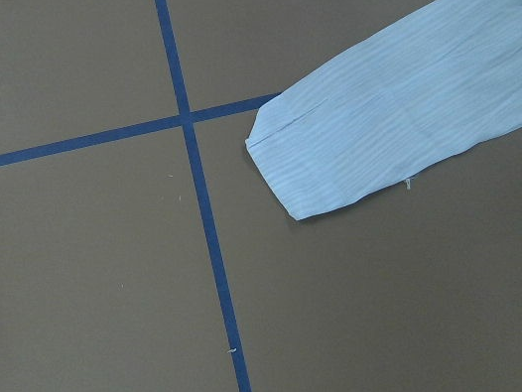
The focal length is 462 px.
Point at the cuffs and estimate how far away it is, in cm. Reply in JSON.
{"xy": [314, 161], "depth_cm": 39.8}
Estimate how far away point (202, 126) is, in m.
0.41
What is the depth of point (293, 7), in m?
0.41
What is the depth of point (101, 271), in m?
0.40
